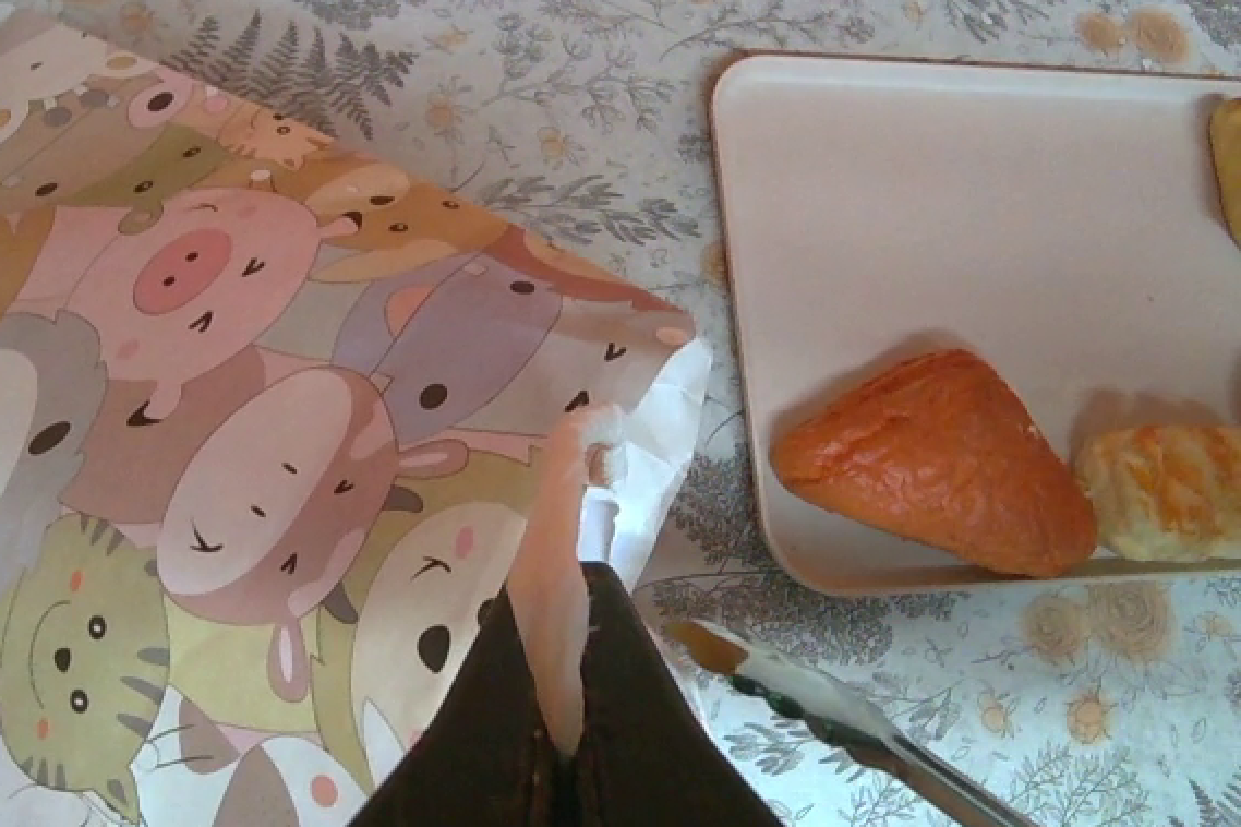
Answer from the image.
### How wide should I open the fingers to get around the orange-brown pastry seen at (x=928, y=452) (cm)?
Around 11.9 cm, I'd say.

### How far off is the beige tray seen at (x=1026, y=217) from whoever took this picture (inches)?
Maybe 17.7 in.

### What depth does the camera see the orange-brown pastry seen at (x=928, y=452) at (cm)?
It's about 35.2 cm away.

